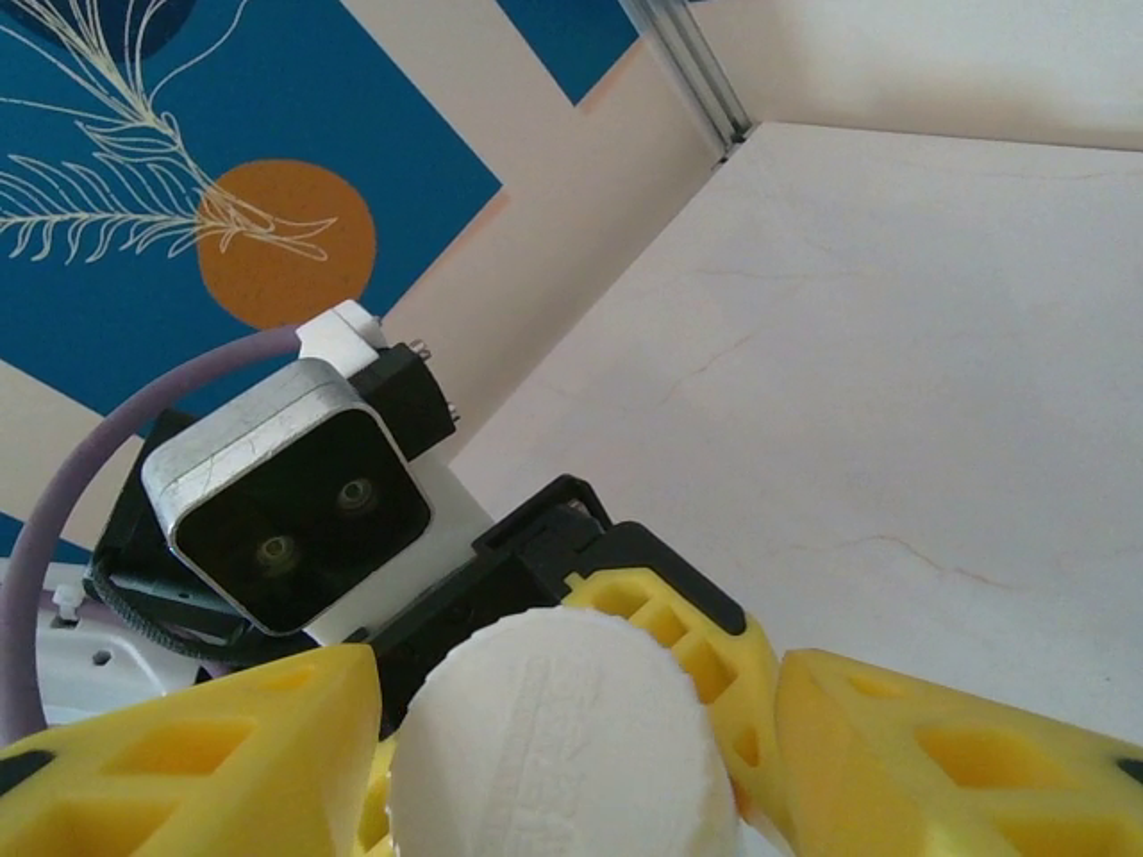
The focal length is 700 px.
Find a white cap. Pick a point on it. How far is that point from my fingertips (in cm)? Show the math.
Where the fingertips would meet: pixel (578, 679), depth ≈ 9.4 cm
White cap: pixel (558, 740), depth ≈ 8.2 cm
Ahead = object depth − fingertip depth = 8.2 − 9.4 = -1.2 cm
Right of the fingertips ≈ -0.3 cm
Down from the fingertips ≈ 0.3 cm
Straight-line distance = √(ahead² + right² + down²) = √((-1.2)² + (-0.3)² + 0.3²) = 1.3 cm
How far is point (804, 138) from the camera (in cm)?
66.2
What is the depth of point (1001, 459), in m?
0.383
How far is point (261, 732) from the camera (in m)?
0.068
